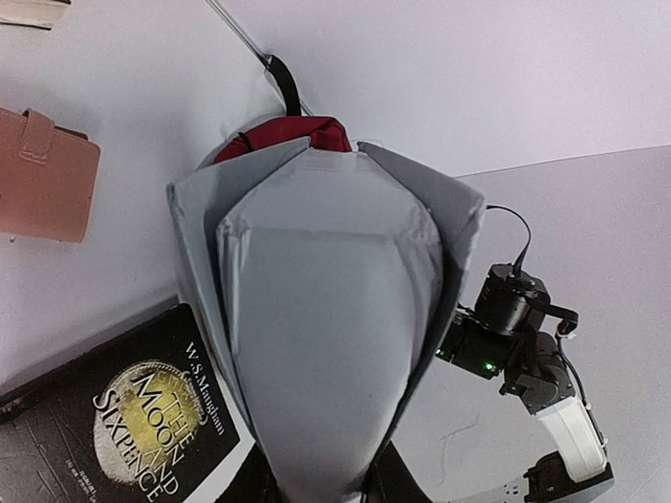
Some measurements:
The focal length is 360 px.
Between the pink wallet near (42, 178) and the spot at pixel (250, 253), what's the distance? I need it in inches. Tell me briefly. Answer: They're about 8.2 inches apart.
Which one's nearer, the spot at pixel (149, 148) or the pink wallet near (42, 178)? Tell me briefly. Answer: The pink wallet near (42, 178) is closer.
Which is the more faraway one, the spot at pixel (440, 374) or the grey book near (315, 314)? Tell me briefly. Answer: Farther: the spot at pixel (440, 374)
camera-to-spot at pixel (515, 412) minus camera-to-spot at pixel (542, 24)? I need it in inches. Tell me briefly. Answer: That's about 8.9 inches.
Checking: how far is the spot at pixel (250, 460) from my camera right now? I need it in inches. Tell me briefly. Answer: 2.6 inches.
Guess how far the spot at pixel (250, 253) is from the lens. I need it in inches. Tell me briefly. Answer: 2.5 inches or so.
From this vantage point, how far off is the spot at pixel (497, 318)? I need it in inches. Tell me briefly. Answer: Estimated at 12.5 inches.
